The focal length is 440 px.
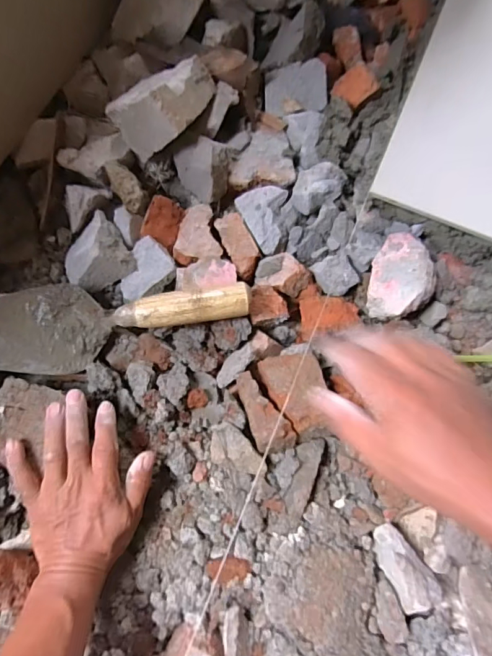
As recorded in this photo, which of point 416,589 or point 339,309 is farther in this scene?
point 339,309

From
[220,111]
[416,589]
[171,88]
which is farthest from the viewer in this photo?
[220,111]

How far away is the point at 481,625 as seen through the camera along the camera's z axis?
15.78 inches

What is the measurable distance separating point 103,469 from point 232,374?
0.481 feet

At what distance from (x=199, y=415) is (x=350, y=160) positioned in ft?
1.100

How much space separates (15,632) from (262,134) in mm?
531

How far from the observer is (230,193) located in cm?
52.2

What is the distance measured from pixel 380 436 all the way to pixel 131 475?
0.231 m

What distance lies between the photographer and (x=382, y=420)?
276mm

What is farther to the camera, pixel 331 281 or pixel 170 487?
pixel 331 281

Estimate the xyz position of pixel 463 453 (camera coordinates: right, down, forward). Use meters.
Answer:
(0.123, 0.071, 0.249)

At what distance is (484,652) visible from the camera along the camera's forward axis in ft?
1.287

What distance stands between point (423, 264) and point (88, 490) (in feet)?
1.296

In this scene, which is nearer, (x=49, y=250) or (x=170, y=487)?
(x=170, y=487)

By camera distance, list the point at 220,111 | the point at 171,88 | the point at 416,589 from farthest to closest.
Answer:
the point at 220,111, the point at 171,88, the point at 416,589

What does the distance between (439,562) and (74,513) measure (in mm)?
337

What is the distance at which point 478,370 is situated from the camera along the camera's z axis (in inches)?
18.32

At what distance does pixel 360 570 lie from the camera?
15.87 inches

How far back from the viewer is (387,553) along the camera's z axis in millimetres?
411

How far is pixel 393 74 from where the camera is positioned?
527 mm

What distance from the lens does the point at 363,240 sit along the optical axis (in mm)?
502

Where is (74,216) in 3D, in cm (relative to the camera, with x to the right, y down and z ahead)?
(-19.0, -12.3, 48.6)

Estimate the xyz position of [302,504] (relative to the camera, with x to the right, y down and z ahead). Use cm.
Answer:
(5.3, 16.5, 41.4)
